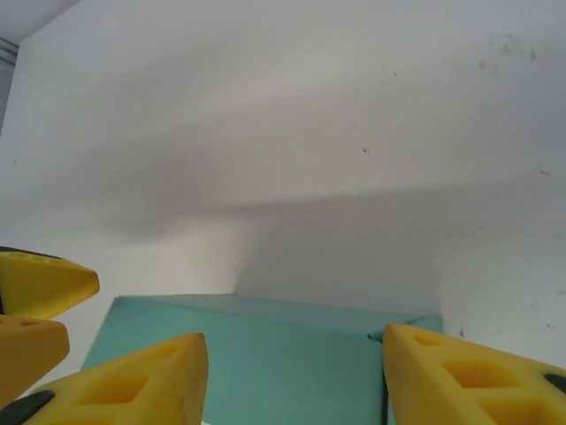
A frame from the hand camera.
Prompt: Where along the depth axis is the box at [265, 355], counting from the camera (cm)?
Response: 14.0 centimeters

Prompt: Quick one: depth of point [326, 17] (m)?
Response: 0.275 meters

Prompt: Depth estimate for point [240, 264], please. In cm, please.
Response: 27.4 centimeters

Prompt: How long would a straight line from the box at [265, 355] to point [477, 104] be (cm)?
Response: 18.5 centimeters

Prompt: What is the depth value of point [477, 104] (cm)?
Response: 20.4 centimeters

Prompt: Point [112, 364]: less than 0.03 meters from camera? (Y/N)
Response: N

